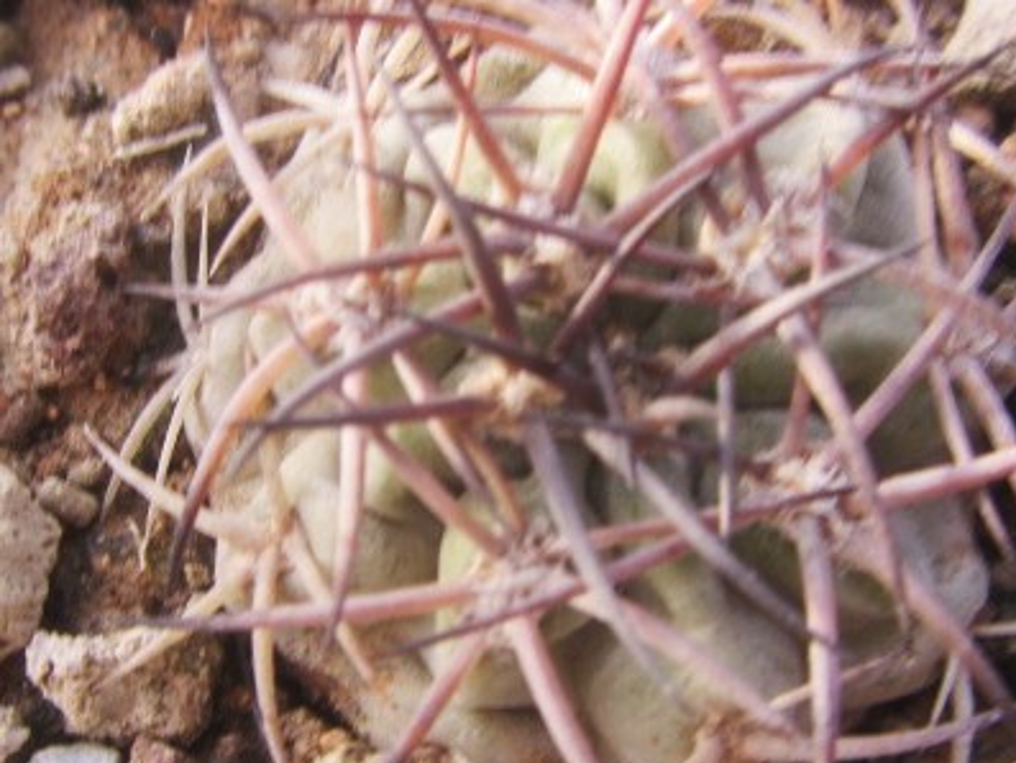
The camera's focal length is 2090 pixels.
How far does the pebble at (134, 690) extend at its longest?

20 mm

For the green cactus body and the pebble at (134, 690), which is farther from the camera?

the pebble

